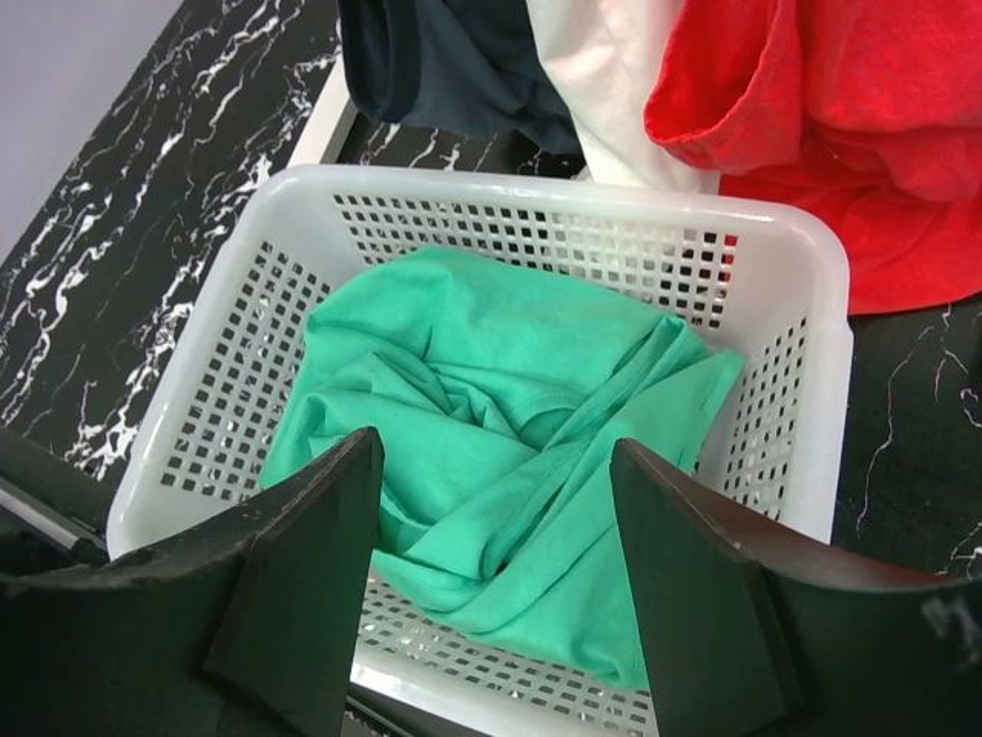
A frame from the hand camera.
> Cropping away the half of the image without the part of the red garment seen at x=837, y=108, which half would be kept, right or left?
Right
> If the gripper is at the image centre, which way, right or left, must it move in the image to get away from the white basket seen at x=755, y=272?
Left
